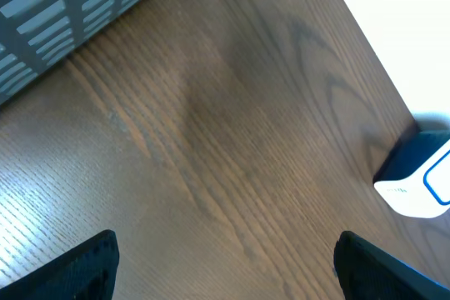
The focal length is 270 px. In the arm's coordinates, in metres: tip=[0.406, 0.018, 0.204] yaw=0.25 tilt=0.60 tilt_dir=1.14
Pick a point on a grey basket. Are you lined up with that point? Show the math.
Grey basket: at (17, 33)
Where the gripper would land if it went straight down: (144, 180)
Error right in the picture: about -0.078 m
Error up in the picture: about 0.089 m
Picture right, in the arm's axes = (cos(yaw), sin(yaw)) = (cos(0.25), sin(0.25)) = (0.969, 0.247)
Picture up, in the arm's axes = (-sin(yaw), cos(yaw)) = (-0.247, 0.969)
Move = error right * picture right + error up * picture up = -0.078 * (0.969, 0.247) + 0.089 * (-0.247, 0.969) = (-0.098, 0.067) m
Target = tip + move = (0.406, 0.018) + (-0.098, 0.067) = (0.308, 0.085) m
Length of the move = sqrt((-0.098)^2 + 0.067^2) = 0.119 m
Lined up (within 0.02 m)? 0.119 >= 0.02, so no
